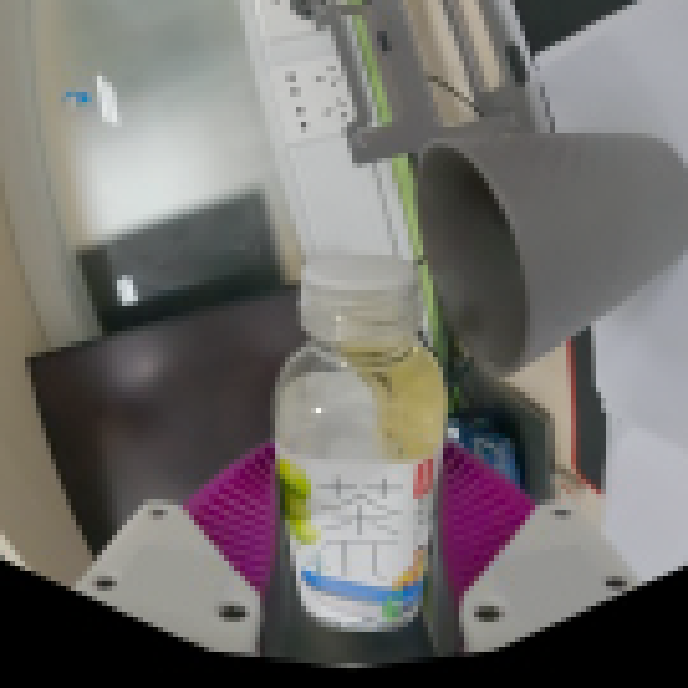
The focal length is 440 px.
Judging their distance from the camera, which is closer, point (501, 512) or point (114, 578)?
point (114, 578)

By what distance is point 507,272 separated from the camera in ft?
0.59

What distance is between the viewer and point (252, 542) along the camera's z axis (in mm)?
94

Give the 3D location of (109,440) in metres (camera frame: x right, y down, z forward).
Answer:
(-0.231, 0.106, 0.393)

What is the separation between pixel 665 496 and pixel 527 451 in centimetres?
18.1

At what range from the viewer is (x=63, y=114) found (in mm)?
380

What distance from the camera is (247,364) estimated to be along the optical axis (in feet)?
1.34

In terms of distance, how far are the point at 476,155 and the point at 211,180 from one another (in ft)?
1.29

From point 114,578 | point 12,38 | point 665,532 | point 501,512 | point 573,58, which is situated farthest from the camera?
point 12,38

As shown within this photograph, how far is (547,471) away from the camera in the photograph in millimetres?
349

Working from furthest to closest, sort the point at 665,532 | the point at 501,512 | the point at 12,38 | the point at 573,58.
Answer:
1. the point at 12,38
2. the point at 665,532
3. the point at 573,58
4. the point at 501,512

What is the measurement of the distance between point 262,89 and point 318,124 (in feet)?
0.23

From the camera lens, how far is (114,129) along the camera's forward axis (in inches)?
15.80

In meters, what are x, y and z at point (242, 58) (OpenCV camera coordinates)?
(-0.116, -0.306, 0.406)

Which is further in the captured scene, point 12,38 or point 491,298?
point 12,38

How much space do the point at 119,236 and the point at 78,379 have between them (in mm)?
164

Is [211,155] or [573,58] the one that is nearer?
[573,58]

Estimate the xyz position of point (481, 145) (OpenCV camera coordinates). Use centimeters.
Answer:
(4.2, -5.9, 12.1)

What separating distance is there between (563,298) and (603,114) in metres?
0.12

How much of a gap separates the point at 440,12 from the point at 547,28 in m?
0.13

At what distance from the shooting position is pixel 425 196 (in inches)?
6.69

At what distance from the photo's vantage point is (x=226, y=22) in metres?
0.39

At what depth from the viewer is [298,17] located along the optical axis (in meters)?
0.36
